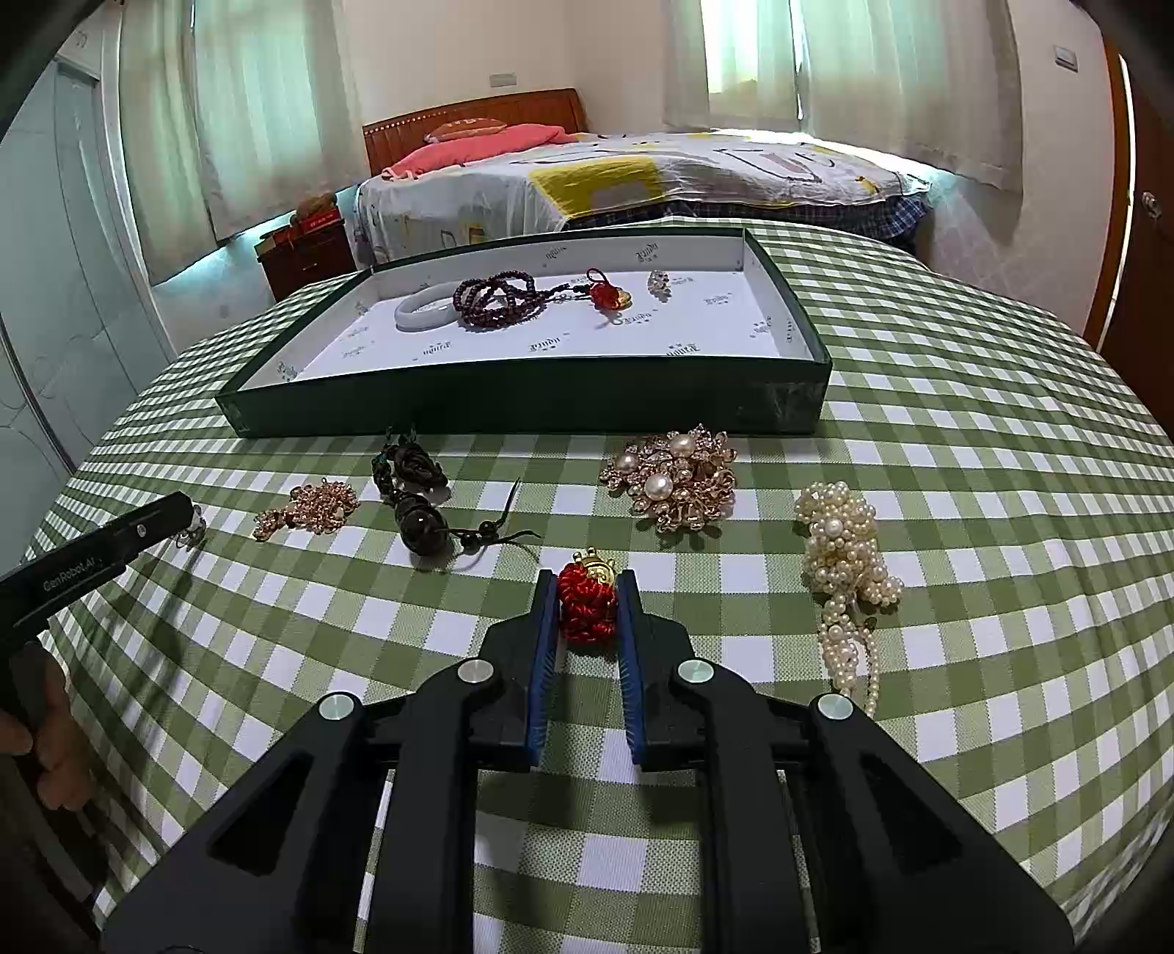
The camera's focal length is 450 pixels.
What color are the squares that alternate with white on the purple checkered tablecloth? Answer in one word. Green
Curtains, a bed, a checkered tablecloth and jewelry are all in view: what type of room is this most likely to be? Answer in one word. Bedroom
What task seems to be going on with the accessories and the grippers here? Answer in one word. Sorting
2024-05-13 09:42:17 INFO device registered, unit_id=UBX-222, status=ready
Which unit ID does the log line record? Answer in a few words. UBX-222
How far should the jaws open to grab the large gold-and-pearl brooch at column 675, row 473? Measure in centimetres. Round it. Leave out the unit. 4
